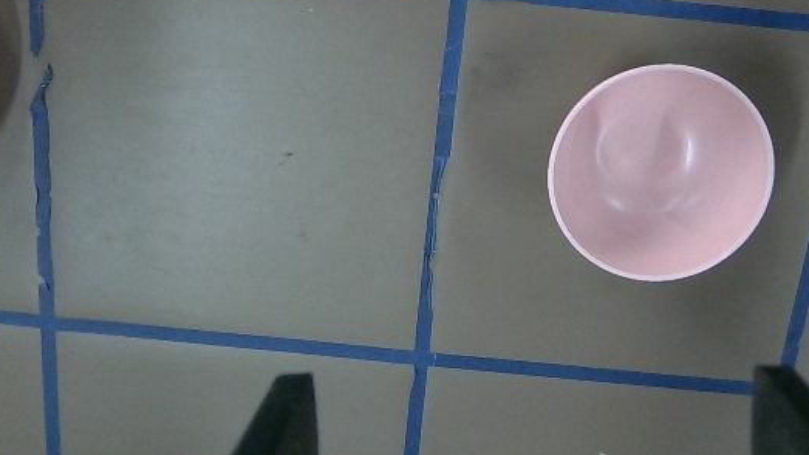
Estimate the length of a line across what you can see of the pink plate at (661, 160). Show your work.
Real size ≈ 12.0 cm
Edges: (661, 65), (661, 279)
Apparent size = 279 - 65 = 214 px
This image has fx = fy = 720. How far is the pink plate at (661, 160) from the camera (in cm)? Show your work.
Distance from the camera = focal length * real size / apparent size = 720 * 12.0 / 214 = 40.4 cm
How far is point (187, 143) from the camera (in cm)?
43.4
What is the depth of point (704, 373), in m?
0.467
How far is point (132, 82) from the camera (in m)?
0.425
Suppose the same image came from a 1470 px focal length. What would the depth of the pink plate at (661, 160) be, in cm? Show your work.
Distance from the camera = focal length * real size / apparent size = 1470 * 12.0 / 214 = 82.4 cm
